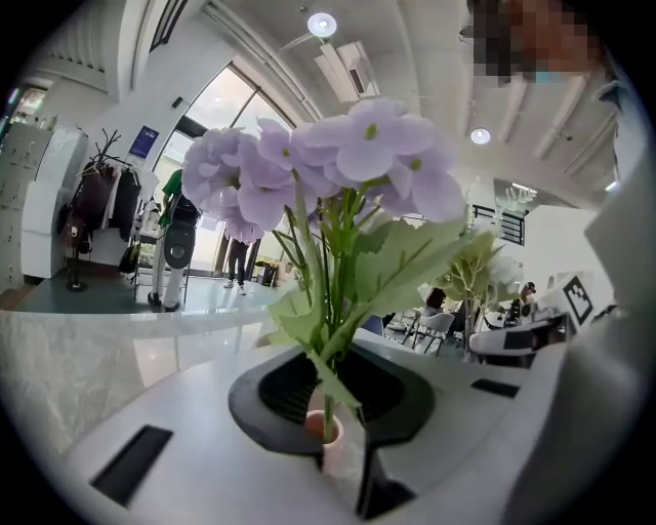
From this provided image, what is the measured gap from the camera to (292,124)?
359.0 cm

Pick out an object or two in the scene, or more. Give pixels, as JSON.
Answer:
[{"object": "green stem", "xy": [328, 404]}, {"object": "vase", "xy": [318, 425]}]

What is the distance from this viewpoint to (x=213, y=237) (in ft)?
9.387

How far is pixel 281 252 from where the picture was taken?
4.650 meters

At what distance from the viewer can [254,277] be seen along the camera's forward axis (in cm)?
391.7

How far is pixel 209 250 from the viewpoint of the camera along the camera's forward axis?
112.07 inches
